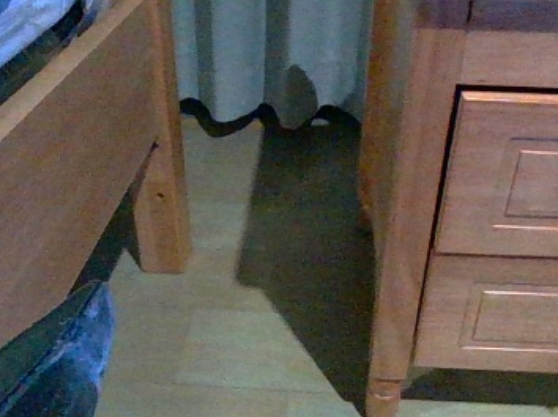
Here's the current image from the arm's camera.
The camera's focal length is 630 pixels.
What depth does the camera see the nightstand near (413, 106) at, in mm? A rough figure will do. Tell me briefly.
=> Depth: 438 mm.
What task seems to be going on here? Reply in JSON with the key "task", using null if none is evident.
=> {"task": null}
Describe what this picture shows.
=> A wooden piece of furniture with drawers stands near a wooden bed frame, with a light curtain behind them and dark shadows on the pale floor.
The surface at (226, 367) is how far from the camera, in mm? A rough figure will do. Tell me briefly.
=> About 738 mm.
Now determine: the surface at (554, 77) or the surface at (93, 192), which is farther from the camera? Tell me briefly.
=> Looks like the surface at (93, 192).
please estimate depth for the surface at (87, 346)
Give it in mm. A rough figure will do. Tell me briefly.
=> The camera is 92 mm from the surface at (87, 346).
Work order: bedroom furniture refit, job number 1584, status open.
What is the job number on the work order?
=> The job number is 1584.
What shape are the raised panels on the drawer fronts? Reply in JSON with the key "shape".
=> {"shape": "rectangular"}
